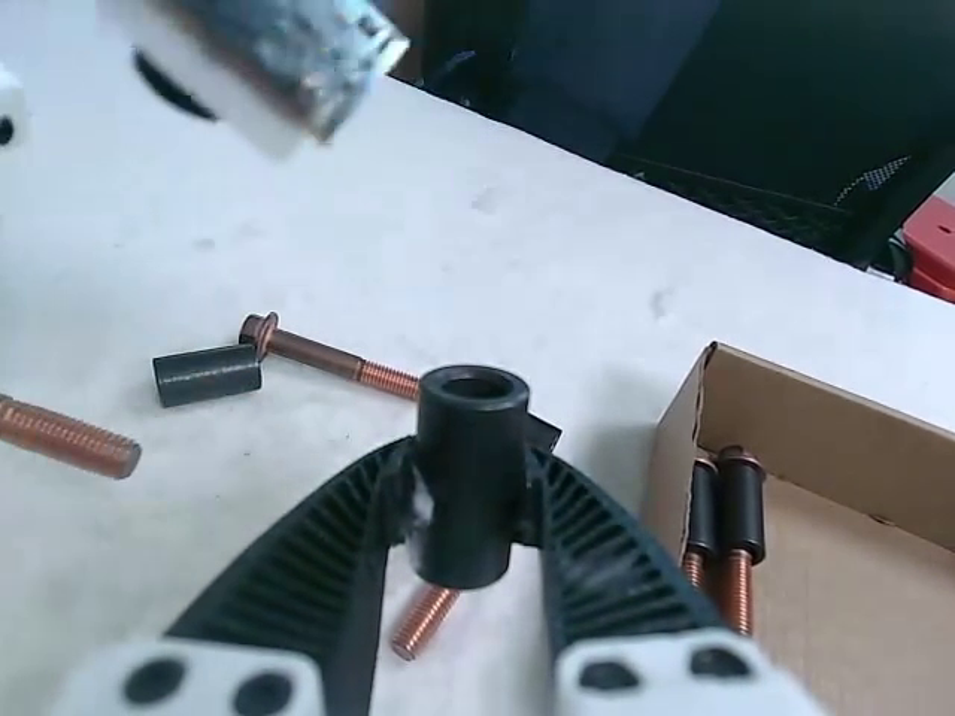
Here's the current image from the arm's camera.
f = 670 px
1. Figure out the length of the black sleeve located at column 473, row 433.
Roughly 4.3 centimetres.
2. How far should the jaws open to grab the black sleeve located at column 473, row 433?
Roughly 2.0 centimetres.
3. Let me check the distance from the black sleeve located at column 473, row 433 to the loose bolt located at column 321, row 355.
roughly 15.8 centimetres
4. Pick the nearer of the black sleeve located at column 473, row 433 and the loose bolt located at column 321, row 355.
Pretty sure it's the black sleeve.
